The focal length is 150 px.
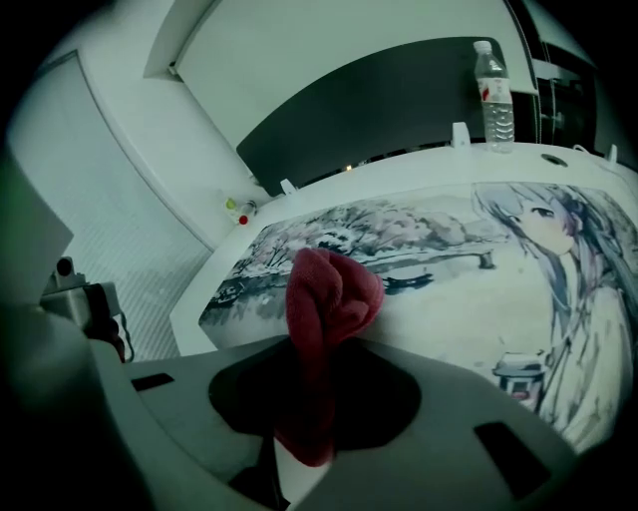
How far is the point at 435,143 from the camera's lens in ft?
0.859

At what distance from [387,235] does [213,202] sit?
749mm

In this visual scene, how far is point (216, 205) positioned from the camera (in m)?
0.610

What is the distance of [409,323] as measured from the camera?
3.90 inches

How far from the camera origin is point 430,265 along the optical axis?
11.9 centimetres

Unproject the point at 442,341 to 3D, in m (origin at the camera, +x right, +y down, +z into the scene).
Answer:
(0.085, 0.058, 0.079)

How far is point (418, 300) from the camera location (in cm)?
10.6

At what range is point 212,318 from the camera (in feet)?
0.771

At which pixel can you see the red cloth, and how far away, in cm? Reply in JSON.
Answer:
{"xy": [330, 299], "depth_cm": 9.4}

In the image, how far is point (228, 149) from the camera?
63.3cm

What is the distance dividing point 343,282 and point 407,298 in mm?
60

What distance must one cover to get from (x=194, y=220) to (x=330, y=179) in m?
0.585

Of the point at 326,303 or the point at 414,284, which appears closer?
the point at 326,303

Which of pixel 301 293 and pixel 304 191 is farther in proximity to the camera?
pixel 304 191

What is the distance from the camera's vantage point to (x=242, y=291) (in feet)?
0.795

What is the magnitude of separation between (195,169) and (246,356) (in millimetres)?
827

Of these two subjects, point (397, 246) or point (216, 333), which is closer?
point (397, 246)

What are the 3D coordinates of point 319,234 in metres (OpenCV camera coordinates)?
(0.001, -0.038, 0.245)
